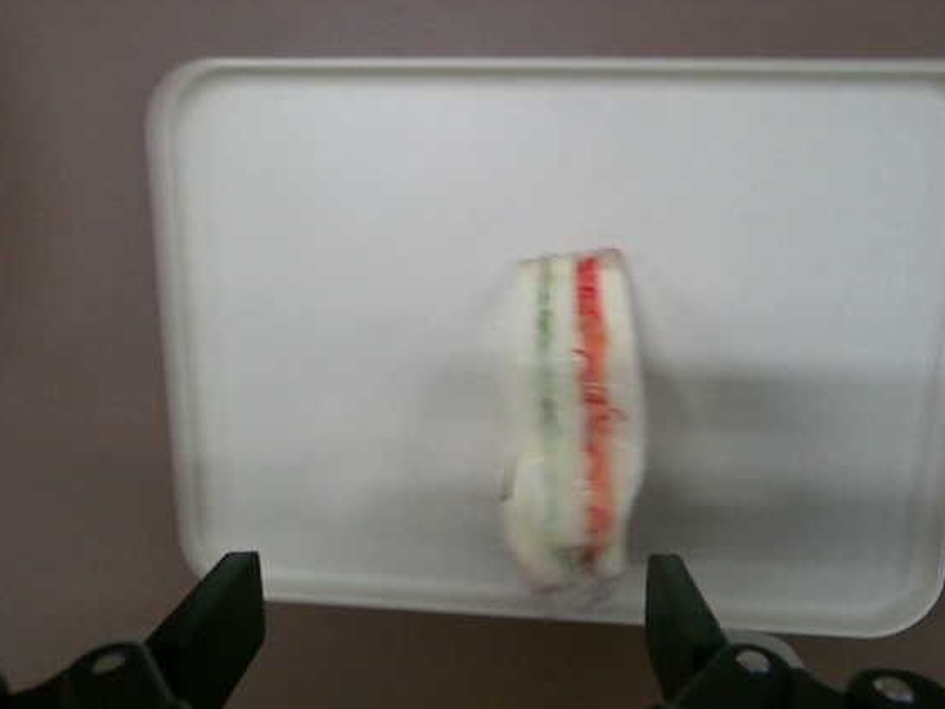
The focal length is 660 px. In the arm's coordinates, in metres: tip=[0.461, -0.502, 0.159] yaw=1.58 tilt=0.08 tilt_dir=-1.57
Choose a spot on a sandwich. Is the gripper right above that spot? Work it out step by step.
Sandwich: pixel (572, 428)
Spot straight below the gripper: (503, 424)
Offset right in the image ≈ 0.029 m
Offset up in the image ≈ 0.002 m
Image right, in the arm's axes = (cos(yaw), sin(yaw)) = (cos(1.58), sin(1.58)) = (-0.009, 1.000)
Image up, in the arm's axes = (-sin(yaw), cos(yaw)) = (-1.000, -0.009)
Move = offset right * image right + offset up * image up = 0.029 * (-0.009, 1.000) + 0.002 * (-1.000, -0.009) = (-0.002, 0.029) m
Target = tip + move = (0.461, -0.502) + (-0.002, 0.029) = (0.459, -0.473) m
Length of the move = sqrt((-0.002)^2 + 0.029^2) = 0.029 m
Lined up (within 0.02 m)? 0.029 >= 0.02, so no
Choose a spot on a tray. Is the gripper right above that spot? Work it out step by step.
Tray: pixel (300, 274)
Spot straight below the gripper: (503, 424)
Offset right in the image ≈ -0.099 m
Offset up in the image ≈ 0.064 m
Image right, in the arm's axes = (cos(yaw), sin(yaw)) = (cos(1.58), sin(1.58)) = (-0.009, 1.000)
Image up, in the arm's axes = (-sin(yaw), cos(yaw)) = (-1.000, -0.009)
Move = offset right * image right + offset up * image up = -0.099 * (-0.009, 1.000) + 0.064 * (-1.000, -0.009) = (-0.063, -0.100) m
Target = tip + move = (0.461, -0.502) + (-0.063, -0.100) = (0.398, -0.602) m
Length of the move = sqrt((-0.063)^2 + (-0.100)^2) = 0.118 m
Lined up (within 0.02 m)? 0.118 >= 0.02, so no
